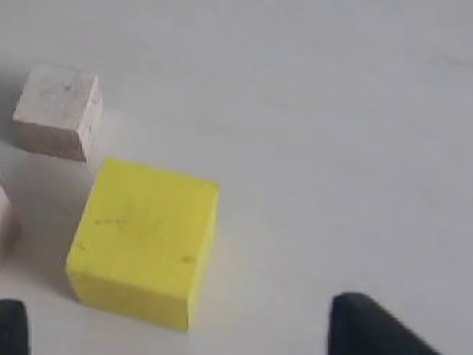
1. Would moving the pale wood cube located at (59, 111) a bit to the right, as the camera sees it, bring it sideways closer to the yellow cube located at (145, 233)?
yes
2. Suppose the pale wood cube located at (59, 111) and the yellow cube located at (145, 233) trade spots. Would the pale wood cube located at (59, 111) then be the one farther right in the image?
yes
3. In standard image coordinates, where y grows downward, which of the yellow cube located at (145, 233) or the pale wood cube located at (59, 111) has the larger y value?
the yellow cube
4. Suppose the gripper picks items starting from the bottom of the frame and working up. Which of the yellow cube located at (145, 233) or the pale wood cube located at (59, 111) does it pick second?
the pale wood cube
